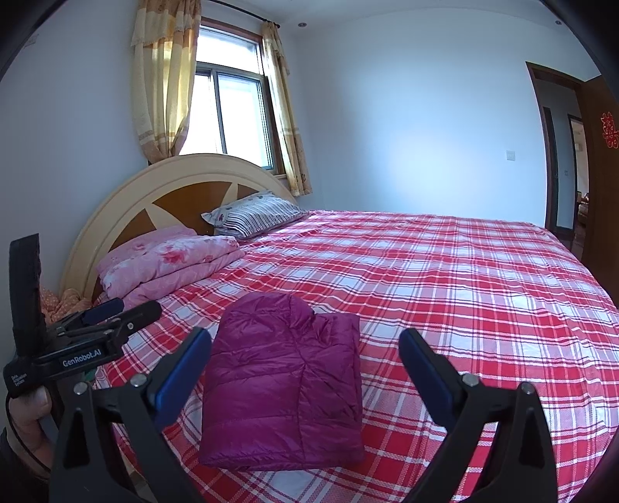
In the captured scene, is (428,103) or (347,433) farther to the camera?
(428,103)

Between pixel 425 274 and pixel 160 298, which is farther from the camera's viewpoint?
pixel 160 298

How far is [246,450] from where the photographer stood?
7.14 inches

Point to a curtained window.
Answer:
[228,112]

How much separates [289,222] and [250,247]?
0.47 meters

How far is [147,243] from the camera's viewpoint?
0.96 metres

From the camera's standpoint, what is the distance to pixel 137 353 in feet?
1.39

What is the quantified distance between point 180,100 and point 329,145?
5.412ft

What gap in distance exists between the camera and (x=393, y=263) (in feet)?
2.27

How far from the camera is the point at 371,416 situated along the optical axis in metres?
0.26

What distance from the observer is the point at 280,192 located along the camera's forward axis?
184.1 centimetres

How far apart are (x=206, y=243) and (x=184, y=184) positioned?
0.58m

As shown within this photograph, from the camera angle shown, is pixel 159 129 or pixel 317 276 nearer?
pixel 317 276

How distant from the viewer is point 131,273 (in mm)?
646

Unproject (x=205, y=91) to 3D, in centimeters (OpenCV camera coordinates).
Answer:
(-72.5, -129.6, 132.3)

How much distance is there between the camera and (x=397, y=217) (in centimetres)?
124.9

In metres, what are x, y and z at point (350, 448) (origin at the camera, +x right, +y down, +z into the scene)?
(0.054, 0.203, 0.199)

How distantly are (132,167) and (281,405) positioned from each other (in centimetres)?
137.1
